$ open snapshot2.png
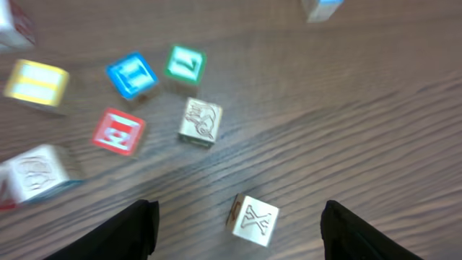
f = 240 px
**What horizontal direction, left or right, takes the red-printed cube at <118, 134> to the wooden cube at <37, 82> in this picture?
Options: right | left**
left

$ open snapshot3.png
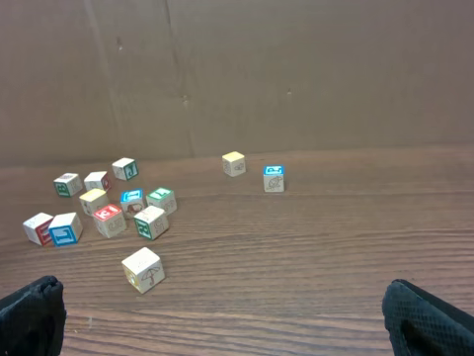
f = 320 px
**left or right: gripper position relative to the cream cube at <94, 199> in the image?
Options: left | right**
right

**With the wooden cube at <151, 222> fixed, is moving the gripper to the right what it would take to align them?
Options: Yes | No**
No

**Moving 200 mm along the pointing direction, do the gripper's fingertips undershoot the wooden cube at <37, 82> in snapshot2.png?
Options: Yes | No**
No

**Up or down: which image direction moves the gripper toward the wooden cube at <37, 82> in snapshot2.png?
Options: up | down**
up

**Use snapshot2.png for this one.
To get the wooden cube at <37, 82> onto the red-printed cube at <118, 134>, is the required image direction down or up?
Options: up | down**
down

